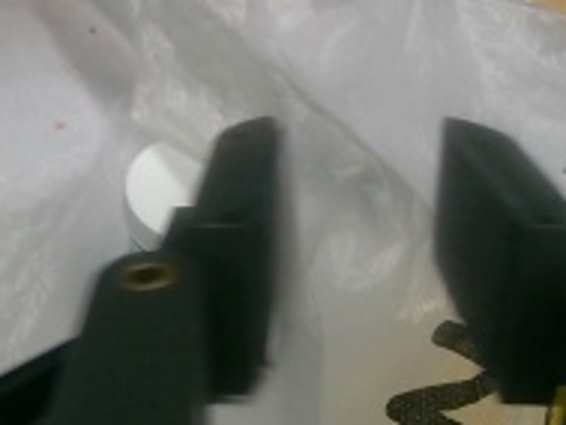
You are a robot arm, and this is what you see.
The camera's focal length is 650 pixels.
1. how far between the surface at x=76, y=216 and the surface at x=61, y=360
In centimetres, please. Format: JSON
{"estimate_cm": 17.8}
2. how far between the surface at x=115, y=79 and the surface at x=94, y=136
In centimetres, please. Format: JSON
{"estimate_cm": 3.6}
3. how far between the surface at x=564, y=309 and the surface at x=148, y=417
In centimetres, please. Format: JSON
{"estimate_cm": 5.0}
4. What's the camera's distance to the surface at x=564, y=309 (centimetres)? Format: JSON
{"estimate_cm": 7.7}
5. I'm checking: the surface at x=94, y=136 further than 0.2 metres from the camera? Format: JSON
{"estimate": true}
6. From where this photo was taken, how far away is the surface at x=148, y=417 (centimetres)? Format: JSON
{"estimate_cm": 5.6}
